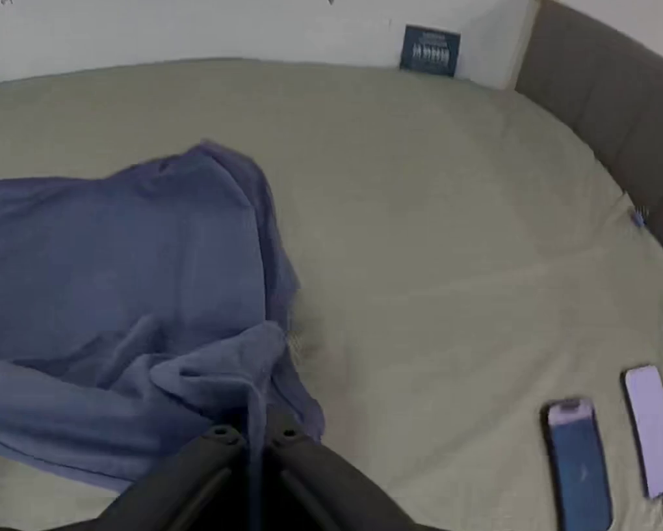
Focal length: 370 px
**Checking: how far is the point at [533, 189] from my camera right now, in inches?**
22 in

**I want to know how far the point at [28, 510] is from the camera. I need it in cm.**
19 cm

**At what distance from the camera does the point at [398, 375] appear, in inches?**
13 in

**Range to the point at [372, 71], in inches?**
36 in

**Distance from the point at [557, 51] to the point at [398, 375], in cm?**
94 cm

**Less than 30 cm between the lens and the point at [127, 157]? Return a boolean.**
false

